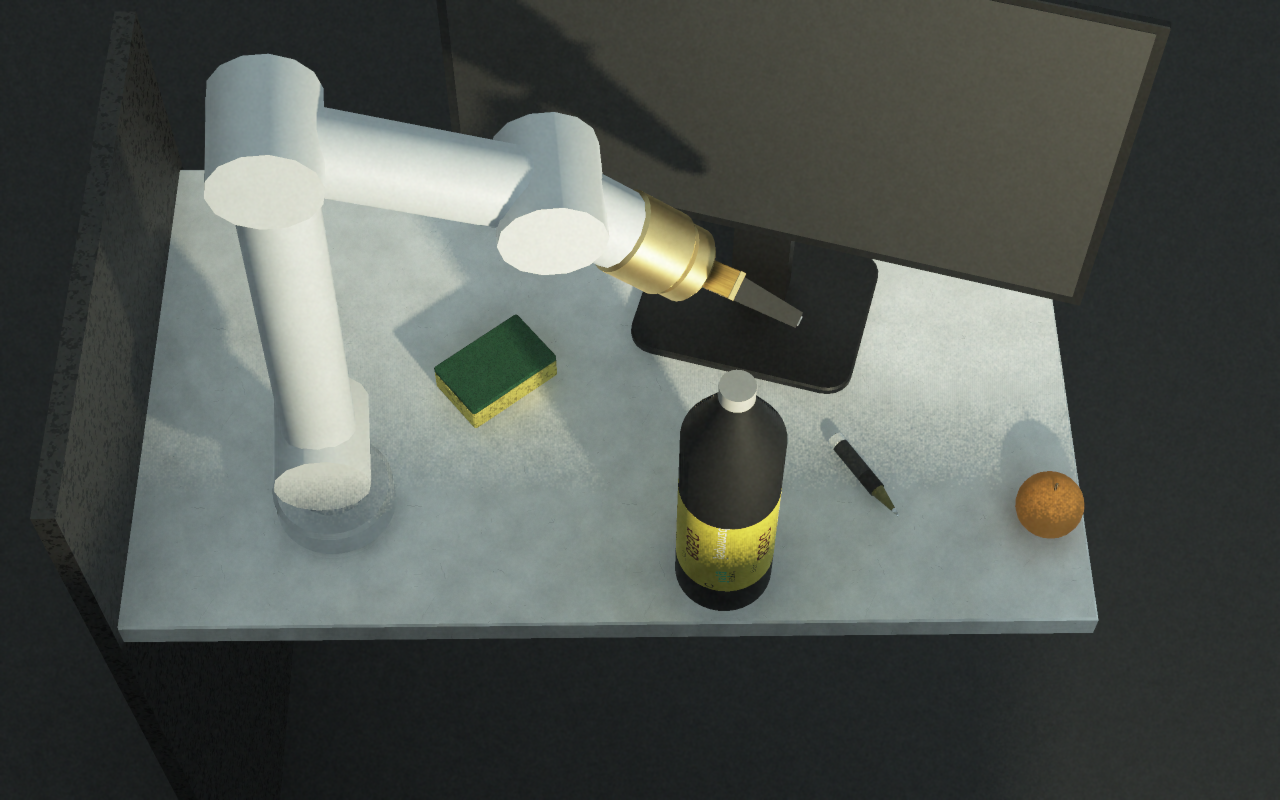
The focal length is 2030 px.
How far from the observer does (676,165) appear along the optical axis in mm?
1851

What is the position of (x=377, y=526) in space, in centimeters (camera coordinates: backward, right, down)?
(-185.3, -23.9, 11.5)

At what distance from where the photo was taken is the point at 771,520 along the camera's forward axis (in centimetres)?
172.4

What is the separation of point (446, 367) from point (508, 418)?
0.250 feet

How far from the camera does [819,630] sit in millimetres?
1842

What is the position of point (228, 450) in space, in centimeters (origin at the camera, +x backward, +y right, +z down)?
(-192.0, -38.9, 4.8)

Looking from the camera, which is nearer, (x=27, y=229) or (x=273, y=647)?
(x=273, y=647)

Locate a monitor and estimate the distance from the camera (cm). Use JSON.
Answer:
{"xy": [829, 144], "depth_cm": 176.8}

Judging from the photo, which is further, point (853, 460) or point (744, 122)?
point (853, 460)

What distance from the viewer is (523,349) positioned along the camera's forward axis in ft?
6.372

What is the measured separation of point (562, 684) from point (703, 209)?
1042 mm

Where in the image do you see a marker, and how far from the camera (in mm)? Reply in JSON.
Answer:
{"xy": [860, 470], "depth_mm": 1893}

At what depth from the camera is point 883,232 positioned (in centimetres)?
185.0

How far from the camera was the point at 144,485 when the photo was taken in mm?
1899

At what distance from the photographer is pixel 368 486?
1779 mm

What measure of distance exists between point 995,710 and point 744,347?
975 mm

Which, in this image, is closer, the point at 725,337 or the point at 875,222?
the point at 875,222

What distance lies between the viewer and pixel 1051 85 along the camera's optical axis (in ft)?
5.353

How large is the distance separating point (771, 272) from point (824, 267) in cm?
7.9
